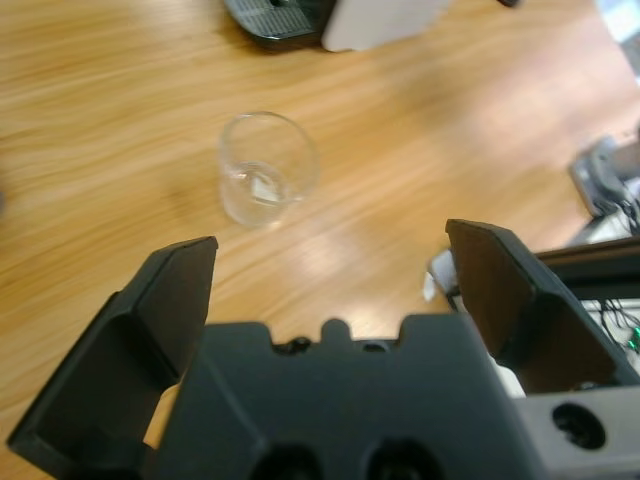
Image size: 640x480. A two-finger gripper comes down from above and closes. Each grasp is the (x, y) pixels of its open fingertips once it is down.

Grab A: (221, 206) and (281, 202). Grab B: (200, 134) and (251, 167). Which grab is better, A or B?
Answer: B

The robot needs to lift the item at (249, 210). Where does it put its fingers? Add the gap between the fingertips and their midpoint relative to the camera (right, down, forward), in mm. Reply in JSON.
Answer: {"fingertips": [[205, 155], [303, 132]], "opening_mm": 88, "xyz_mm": [-57, -97, 247]}

